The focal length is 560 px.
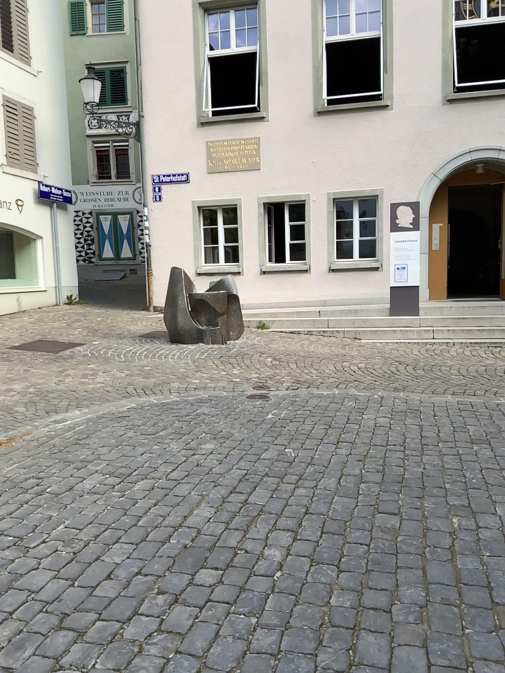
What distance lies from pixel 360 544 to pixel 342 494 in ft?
1.94

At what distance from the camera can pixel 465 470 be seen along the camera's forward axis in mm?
3596

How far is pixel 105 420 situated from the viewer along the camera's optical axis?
489 centimetres

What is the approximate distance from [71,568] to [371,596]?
1.33 m

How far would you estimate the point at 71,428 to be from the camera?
4.65 meters

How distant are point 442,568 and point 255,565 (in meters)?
0.83

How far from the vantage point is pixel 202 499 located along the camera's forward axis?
3.23m

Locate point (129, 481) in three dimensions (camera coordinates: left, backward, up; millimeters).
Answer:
(783, -3514, -921)

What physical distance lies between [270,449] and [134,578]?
6.01 ft

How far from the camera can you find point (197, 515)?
3.03 metres

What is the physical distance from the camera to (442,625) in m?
2.10

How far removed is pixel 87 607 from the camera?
7.36 feet

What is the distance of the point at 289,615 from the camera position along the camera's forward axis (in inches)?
85.2

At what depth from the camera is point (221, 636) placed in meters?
2.05

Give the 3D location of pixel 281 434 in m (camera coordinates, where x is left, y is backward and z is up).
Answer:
(-0.23, -4.53, -0.80)

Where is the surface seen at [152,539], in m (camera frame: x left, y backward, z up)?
(0.50, -2.78, -1.02)
